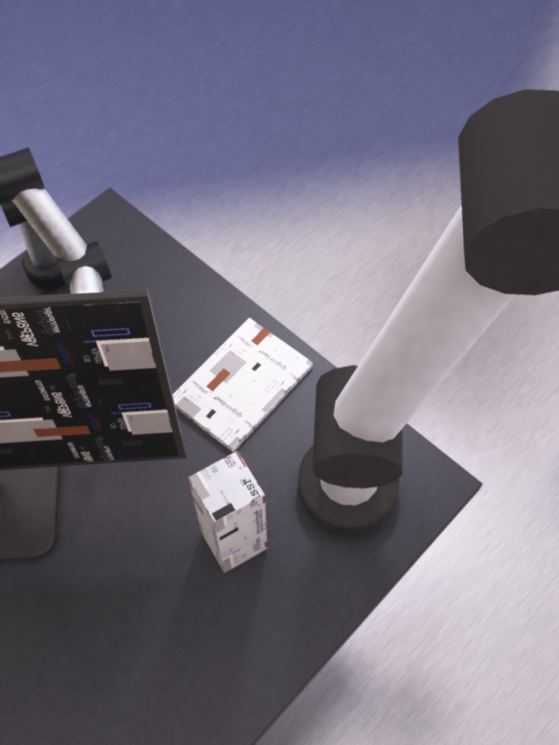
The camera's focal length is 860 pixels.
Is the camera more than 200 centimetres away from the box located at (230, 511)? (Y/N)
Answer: N
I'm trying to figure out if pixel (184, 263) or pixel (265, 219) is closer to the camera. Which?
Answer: pixel (184, 263)
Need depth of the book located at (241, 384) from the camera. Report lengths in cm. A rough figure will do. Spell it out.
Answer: one hundred thirty-one centimetres
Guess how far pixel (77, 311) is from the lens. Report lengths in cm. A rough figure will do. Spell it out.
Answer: eighty-one centimetres
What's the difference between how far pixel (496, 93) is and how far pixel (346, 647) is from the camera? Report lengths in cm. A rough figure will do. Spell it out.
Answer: eighty-five centimetres
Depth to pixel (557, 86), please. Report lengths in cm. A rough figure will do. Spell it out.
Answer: two hundred eighty-three centimetres
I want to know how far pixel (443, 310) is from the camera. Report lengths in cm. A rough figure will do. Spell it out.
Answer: seventy-seven centimetres
